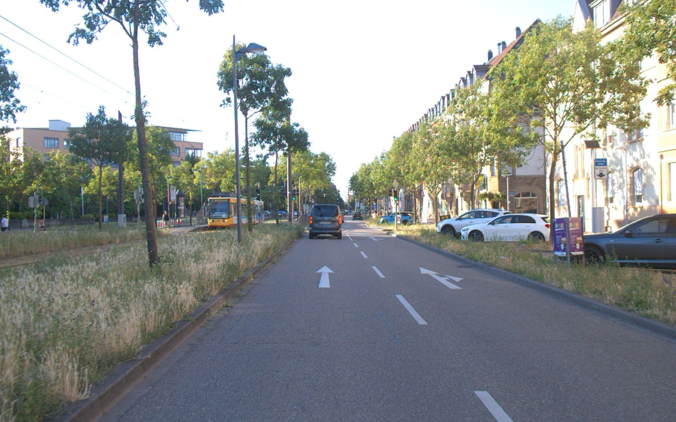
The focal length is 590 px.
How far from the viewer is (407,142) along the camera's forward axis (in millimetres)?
59482

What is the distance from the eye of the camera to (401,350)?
6.54 m

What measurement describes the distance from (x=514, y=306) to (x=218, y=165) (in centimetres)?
6487

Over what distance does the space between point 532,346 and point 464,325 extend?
1.37 metres

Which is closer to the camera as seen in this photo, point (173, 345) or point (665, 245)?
point (173, 345)

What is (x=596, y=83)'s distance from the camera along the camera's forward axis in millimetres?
22899

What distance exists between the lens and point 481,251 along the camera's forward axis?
18.4 m

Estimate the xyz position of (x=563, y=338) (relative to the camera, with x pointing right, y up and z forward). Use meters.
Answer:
(2.73, -1.48, 7.10)

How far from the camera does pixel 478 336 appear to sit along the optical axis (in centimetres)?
729

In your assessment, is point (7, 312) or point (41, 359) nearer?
point (41, 359)

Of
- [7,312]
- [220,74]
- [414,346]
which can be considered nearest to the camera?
[7,312]

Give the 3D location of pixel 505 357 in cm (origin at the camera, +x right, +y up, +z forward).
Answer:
(181, -152, 635)

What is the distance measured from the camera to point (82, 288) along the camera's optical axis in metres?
7.71

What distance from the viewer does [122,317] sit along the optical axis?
20.6 ft

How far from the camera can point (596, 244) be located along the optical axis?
14734 mm

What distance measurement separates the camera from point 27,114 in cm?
2370

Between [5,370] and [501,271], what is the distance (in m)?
12.5

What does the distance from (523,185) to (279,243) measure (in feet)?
153

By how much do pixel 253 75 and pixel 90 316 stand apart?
1746 cm

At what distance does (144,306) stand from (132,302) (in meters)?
0.59

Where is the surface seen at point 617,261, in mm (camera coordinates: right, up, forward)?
(6164, -1067, 12908)

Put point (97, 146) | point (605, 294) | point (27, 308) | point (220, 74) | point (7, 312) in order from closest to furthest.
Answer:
1. point (7, 312)
2. point (27, 308)
3. point (605, 294)
4. point (220, 74)
5. point (97, 146)
